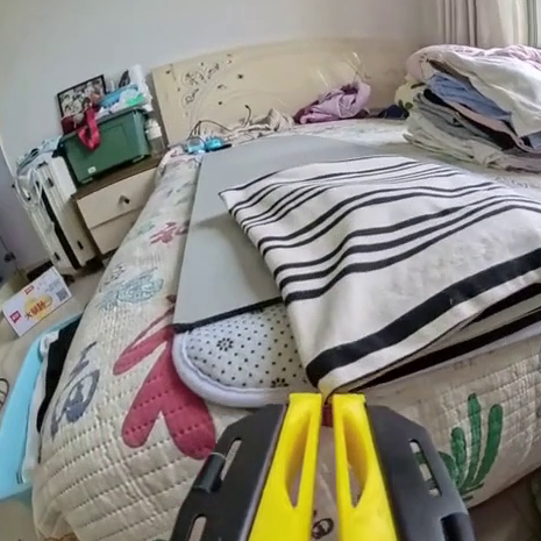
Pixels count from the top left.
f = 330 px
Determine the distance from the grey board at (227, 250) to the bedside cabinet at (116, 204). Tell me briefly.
About 2.12 metres, straight-line.
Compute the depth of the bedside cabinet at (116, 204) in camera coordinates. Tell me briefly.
Estimated at 2.26 metres.
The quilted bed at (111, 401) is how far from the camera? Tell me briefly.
It's 0.27 metres away.
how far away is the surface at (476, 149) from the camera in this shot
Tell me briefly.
The camera is 0.85 metres from the surface at (476, 149).
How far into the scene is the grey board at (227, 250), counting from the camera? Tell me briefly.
The camera is 0.46 metres from the grey board at (227, 250).
